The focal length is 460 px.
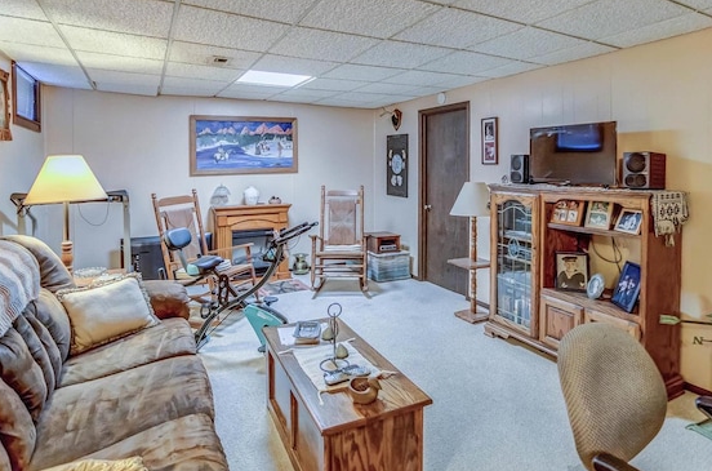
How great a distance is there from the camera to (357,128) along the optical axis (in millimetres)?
6473

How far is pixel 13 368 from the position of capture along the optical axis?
1796mm

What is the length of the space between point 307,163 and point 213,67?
2.51 meters

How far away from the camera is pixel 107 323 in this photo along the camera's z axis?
8.86ft

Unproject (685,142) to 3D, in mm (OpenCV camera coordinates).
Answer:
(2080, -587, 2810)

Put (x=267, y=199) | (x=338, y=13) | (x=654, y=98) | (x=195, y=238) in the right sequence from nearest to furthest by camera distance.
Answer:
(x=338, y=13) < (x=654, y=98) < (x=195, y=238) < (x=267, y=199)

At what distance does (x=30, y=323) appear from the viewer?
7.11 feet

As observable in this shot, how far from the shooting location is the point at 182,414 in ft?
6.32

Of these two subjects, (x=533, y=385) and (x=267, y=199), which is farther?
(x=267, y=199)

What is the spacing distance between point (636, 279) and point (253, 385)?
2.57 metres

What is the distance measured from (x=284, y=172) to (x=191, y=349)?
381 centimetres

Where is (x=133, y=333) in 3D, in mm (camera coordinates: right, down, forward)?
(-1331, 586, 2805)

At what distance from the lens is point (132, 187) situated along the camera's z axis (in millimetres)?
5351

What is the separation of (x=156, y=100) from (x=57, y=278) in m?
3.17

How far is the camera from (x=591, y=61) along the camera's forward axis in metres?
3.38

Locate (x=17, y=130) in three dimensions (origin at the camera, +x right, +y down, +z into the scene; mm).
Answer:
(-2730, -847, 3787)

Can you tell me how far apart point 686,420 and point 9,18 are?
4402mm

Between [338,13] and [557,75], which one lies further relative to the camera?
[557,75]

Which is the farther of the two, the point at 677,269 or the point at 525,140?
the point at 525,140

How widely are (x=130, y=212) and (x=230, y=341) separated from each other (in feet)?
7.97

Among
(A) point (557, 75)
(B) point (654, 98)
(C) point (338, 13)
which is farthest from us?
(A) point (557, 75)

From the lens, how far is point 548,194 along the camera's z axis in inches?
131

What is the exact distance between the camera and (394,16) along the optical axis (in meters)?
2.51
